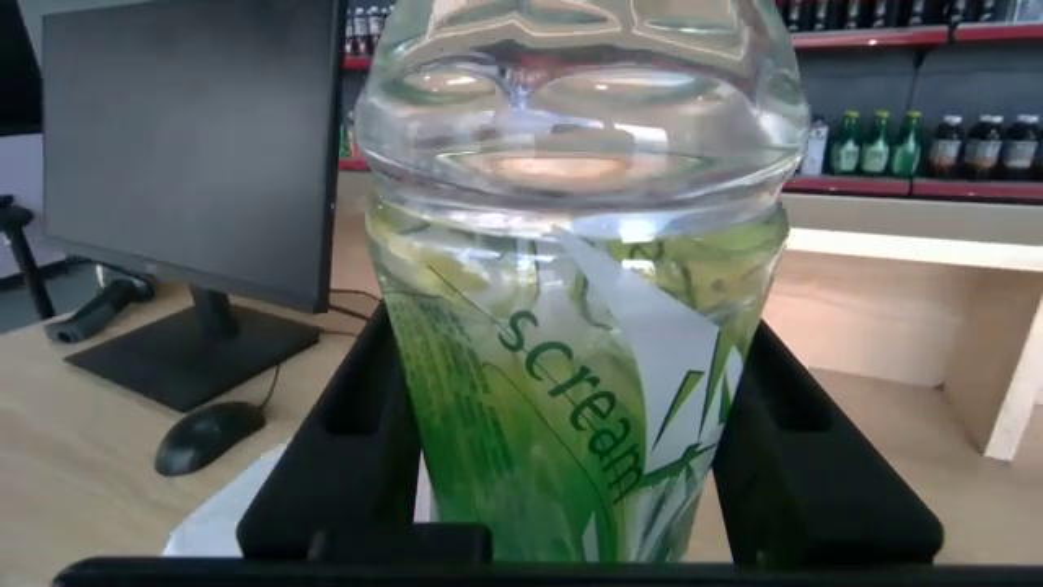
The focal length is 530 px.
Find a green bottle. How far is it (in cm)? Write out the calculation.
Position in the image: (844, 152)
Endpoints: (845, 114), (845, 173)
Size in the image = 173 - 114 = 59 px
Actual size ≈ 20.3 cm
Depth = focal length × actual size / size in the image = 530 × 20.3 / 59 = 182.4 cm
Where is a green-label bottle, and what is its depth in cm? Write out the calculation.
Position in the image: (877, 147)
Endpoints: (875, 119), (875, 175)
Size in the image = 175 - 119 = 56 px
Actual size ≈ 19.1 cm
Depth = focal length × actual size / size in the image = 530 × 19.1 / 56 = 180.8 cm
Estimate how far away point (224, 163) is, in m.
0.447
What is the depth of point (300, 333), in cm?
63.7
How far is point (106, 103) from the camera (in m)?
0.547
